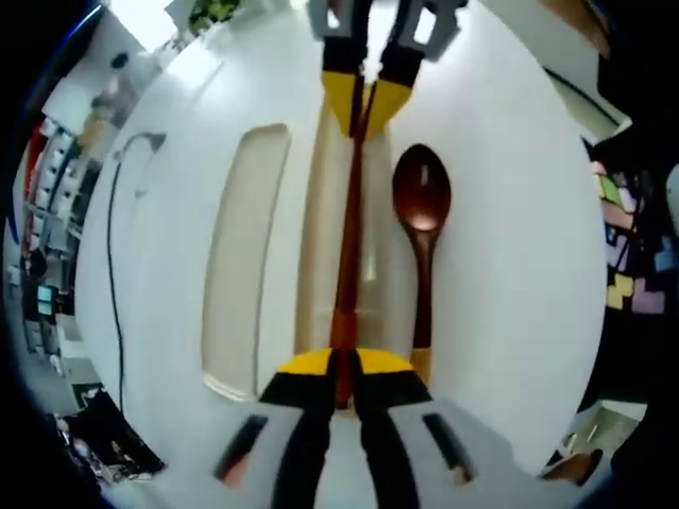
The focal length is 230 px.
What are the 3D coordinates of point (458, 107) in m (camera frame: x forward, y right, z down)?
(0.153, 0.103, -0.132)

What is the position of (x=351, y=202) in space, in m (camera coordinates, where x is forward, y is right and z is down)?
(0.141, 0.003, -0.032)

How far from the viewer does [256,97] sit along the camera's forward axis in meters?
0.202

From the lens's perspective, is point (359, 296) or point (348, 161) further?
point (348, 161)

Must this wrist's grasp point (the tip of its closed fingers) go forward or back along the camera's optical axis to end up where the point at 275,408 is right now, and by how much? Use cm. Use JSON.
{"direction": "back", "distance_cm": 7.0}

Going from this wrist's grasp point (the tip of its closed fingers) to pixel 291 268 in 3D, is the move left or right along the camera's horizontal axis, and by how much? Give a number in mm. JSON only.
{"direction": "left", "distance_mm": 35}

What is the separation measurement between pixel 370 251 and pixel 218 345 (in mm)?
141

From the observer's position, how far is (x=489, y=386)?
0.107 metres

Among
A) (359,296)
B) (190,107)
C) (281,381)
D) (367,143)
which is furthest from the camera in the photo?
(190,107)

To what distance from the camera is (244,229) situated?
162 mm

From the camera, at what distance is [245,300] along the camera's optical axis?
0.150 metres

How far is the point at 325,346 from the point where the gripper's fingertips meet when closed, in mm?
17

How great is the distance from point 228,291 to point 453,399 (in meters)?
0.181

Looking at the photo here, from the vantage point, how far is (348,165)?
15.5 centimetres

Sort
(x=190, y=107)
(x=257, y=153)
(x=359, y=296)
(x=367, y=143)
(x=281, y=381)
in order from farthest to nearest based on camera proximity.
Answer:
(x=190, y=107)
(x=257, y=153)
(x=367, y=143)
(x=359, y=296)
(x=281, y=381)

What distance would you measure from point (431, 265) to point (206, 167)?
0.761 ft

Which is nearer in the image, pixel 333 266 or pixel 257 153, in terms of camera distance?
pixel 333 266

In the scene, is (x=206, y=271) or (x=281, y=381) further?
(x=206, y=271)

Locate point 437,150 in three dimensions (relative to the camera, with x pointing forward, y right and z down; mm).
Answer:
(147, 70, -78)

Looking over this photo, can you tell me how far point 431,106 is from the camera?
15.7cm

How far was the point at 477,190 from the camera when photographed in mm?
136

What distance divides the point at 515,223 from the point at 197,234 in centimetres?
26.4

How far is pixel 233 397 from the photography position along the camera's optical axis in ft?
0.435

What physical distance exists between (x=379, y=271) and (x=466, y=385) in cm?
9.9

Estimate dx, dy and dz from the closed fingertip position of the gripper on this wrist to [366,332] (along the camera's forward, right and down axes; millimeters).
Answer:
(5, 15, -1)

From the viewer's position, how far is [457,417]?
0.046 meters

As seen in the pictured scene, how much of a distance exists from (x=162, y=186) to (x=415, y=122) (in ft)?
0.984
